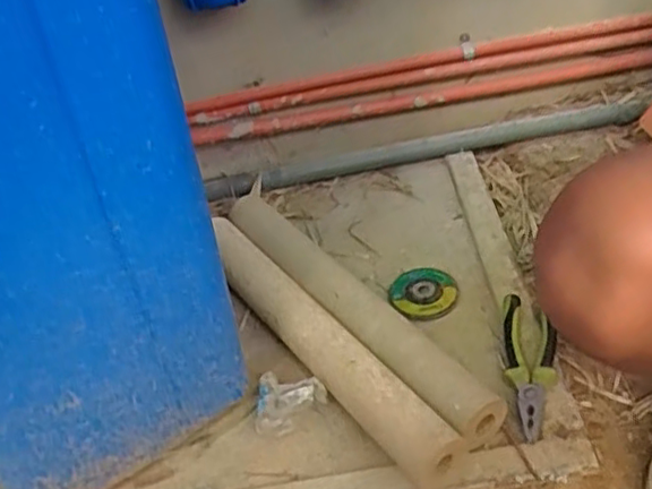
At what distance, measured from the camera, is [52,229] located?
0.557m

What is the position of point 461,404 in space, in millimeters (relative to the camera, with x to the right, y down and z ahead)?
(135, 160, 691)

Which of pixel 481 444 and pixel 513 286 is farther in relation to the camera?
pixel 513 286

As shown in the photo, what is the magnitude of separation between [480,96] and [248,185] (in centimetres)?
40.3

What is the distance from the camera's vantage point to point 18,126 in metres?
0.511

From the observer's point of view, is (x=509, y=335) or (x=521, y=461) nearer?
(x=521, y=461)

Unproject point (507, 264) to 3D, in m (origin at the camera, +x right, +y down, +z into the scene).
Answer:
(0.238, 0.026, 0.902)

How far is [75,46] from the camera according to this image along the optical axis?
1.580 feet

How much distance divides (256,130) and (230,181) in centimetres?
9.9

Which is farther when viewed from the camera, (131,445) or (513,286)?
(513,286)

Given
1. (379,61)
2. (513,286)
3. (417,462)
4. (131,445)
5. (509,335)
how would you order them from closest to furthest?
(417,462) < (131,445) < (509,335) < (513,286) < (379,61)

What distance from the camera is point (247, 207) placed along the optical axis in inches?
39.36

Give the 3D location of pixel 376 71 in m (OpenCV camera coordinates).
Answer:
(0.077, -0.262, 1.055)

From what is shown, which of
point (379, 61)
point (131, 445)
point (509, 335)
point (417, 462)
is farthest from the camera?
point (379, 61)

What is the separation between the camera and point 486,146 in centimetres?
112.2

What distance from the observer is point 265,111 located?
1084mm

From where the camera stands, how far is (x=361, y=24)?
1015 millimetres

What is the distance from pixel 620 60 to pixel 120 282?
0.900 m

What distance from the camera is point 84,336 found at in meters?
0.613

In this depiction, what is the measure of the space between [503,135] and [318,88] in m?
0.307

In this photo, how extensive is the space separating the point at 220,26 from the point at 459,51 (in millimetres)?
369

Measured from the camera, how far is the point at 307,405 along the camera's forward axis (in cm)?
73.5

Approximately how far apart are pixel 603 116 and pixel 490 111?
0.180 metres
